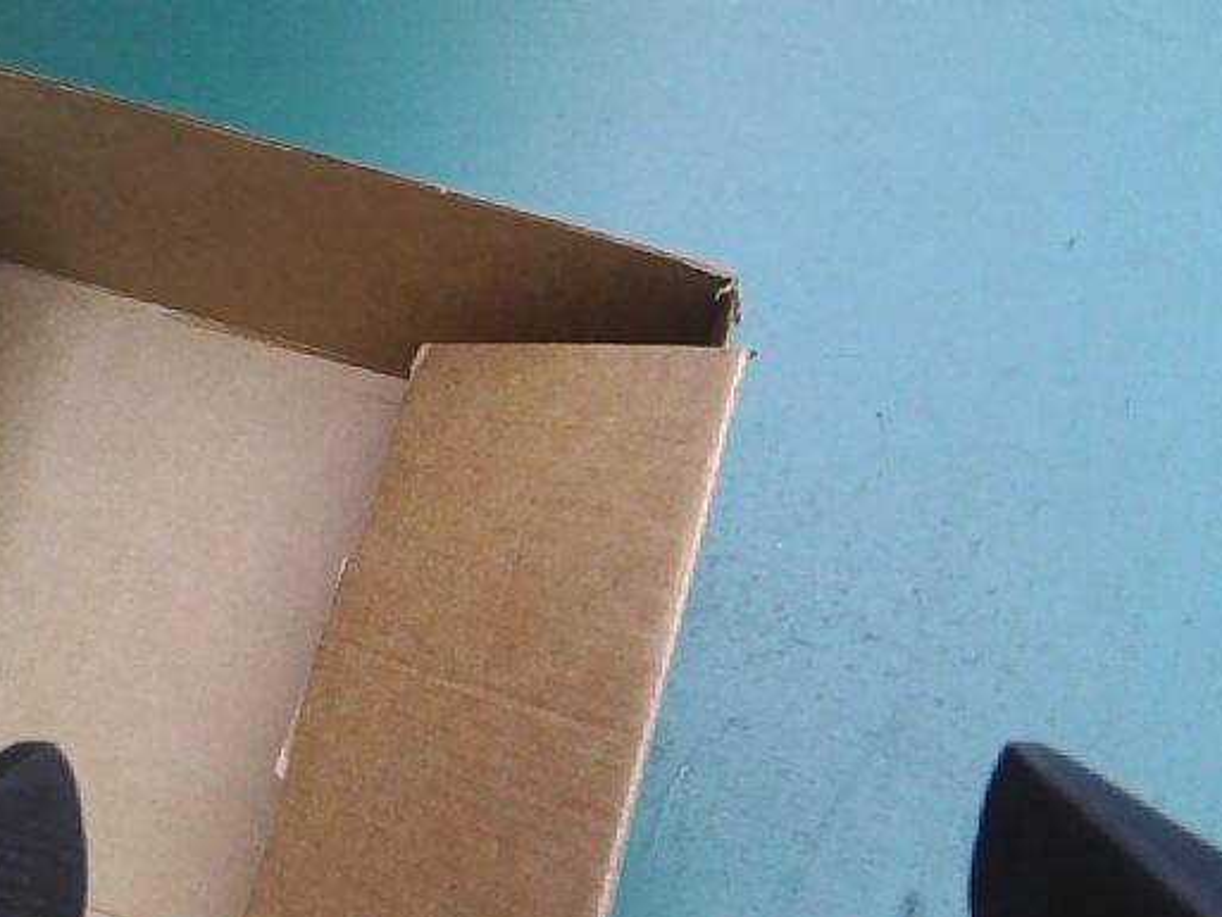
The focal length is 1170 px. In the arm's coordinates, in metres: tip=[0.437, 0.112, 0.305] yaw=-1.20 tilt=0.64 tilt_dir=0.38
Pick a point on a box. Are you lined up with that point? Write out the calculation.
Box: pixel (294, 501)
Going straight down, the gripper lands at: (514, 839)
Offset right in the image ≈ -0.069 m
Offset up in the image ≈ 0.099 m
Image right, in the arm's axes = (cos(yaw), sin(yaw)) = (cos(-1.20), sin(-1.20)) = (0.362, -0.932)
Image up, in the arm's axes = (-sin(yaw), cos(yaw)) = (0.932, 0.362)
Move = offset right * image right + offset up * image up = -0.069 * (0.362, -0.932) + 0.099 * (0.932, 0.362) = (0.067, 0.100) m
Goal = tip + move = (0.437, 0.112) + (0.067, 0.100) = (0.504, 0.212) m
Length of the move = sqrt(0.067^2 + 0.100^2) = 0.120 m
Lined up (within 0.02 m)? 0.120 >= 0.02, so no
